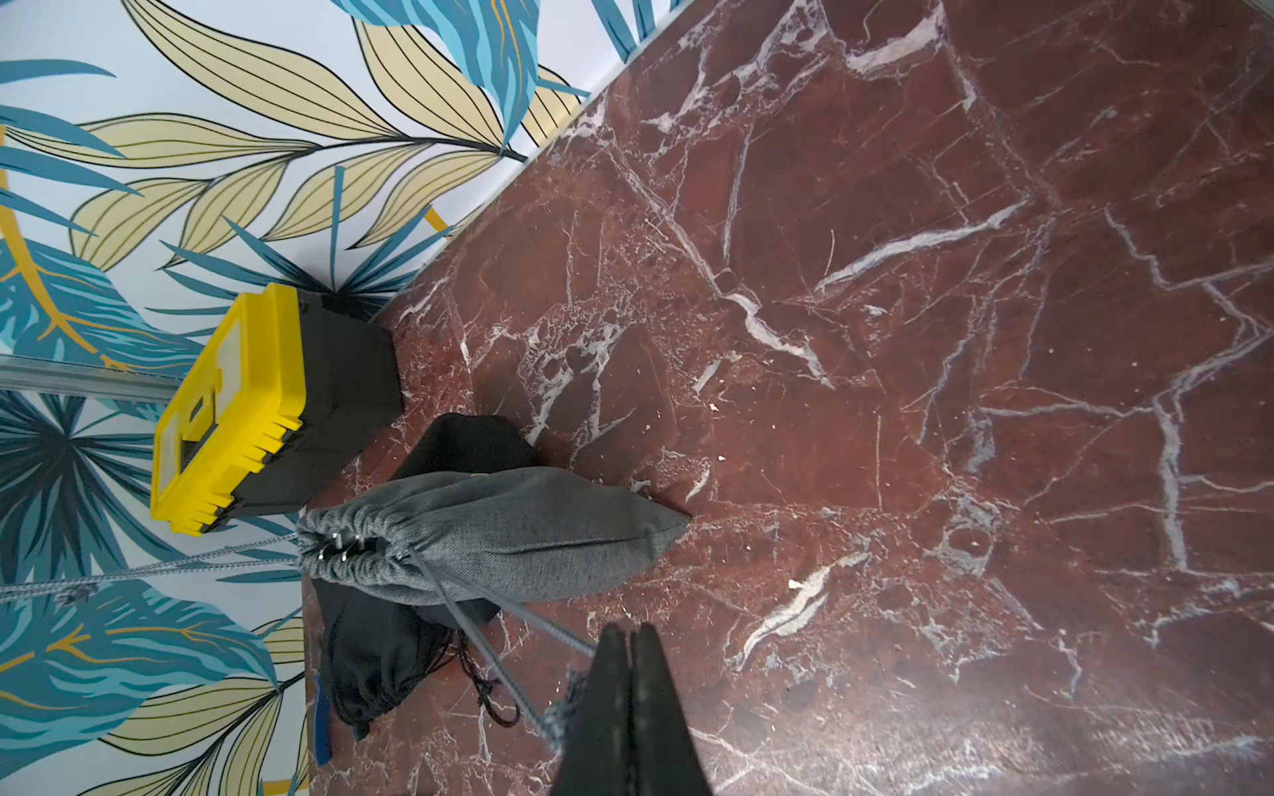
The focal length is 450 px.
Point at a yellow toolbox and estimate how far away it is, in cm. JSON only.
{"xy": [285, 399], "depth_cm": 49.6}
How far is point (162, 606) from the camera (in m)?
0.642
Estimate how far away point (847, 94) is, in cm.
35.6
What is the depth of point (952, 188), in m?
0.308
